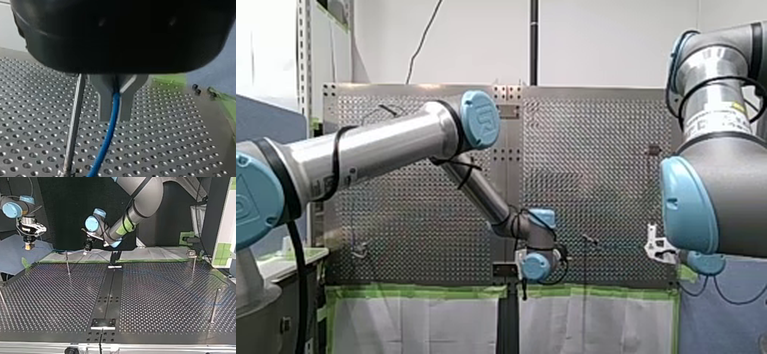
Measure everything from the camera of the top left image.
Question: Camera distance of the thin upright post at x=73, y=125?
[a] 6.8in [b] 11.4in
Answer: b

Question: Camera distance of point x=14, y=33?
[a] 20.4in [b] 44.8in
Answer: b

Question: Camera distance of point x=61, y=134?
[a] 21.9in [b] 15.1in
Answer: b

Question: Camera distance of point x=85, y=150?
[a] 8.6in [b] 14.3in [c] 5.2in
Answer: b

Question: Camera distance of point x=59, y=118?
[a] 1.8in [b] 3.8in [c] 16.6in [d] 7.9in
Answer: c

Question: Camera distance of point x=57, y=144?
[a] 14.2in [b] 9.1in [c] 5.8in [d] 3.7in
Answer: a

